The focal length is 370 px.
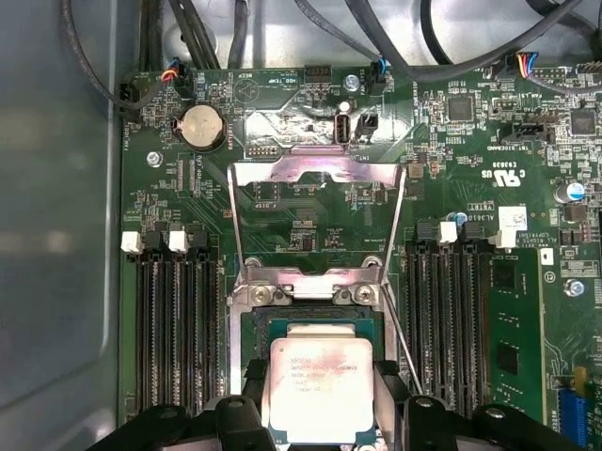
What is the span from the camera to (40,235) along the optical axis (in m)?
0.13

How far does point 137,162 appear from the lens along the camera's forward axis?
0.18m

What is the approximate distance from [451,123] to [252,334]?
0.14 m

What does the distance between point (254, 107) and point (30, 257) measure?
4.38 inches

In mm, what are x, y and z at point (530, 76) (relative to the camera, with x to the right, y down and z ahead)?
(101, -67, 161)

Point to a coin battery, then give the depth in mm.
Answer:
(199, 125), 173 mm

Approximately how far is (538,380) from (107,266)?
183mm

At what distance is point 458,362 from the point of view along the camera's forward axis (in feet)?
0.55

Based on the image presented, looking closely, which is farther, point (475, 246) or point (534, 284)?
point (475, 246)

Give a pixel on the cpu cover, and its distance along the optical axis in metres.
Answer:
[301, 165], 0.131 metres

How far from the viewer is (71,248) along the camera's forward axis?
0.14 m

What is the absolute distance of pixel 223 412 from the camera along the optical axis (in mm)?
105

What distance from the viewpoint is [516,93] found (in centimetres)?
17.7

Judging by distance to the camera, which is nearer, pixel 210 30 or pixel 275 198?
pixel 275 198

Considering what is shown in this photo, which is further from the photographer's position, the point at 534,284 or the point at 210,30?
the point at 210,30

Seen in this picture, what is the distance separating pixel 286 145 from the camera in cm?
17.8

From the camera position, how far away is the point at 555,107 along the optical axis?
0.579 ft

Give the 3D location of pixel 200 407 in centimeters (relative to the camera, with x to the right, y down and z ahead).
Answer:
(-4.4, 8.1, 16.8)

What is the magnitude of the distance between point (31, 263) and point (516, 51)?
216 mm
